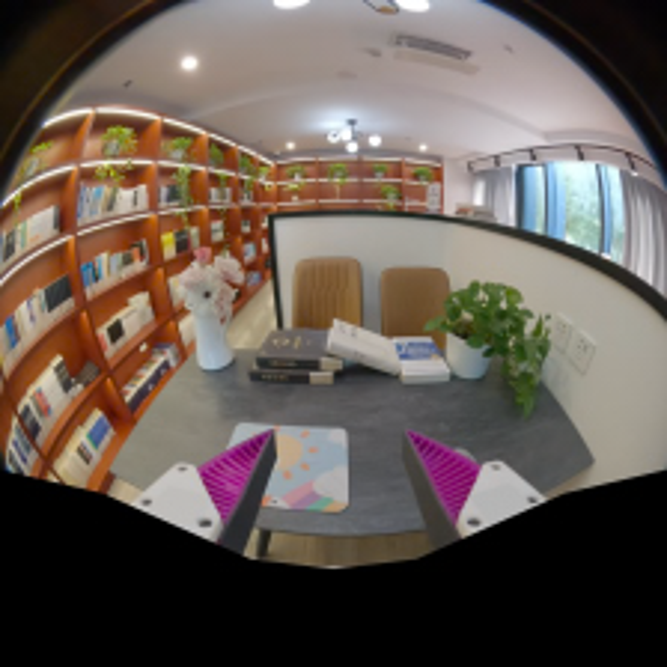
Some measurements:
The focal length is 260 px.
Operator: Camera-to-books at (334, 352) range?
Robot: 0.69 m
Operator: How far is the tabletop at (373, 433) from where the picture was taken?
Robot: 0.53 m
Operator: Depth check: is the spot at (281, 129) in front of the spot at (159, 266) from the camera's point of view? Return a boolean.
Robot: false
Operator: Compute the depth of the spot at (376, 212) in camera coordinates.
Robot: 1.48 m
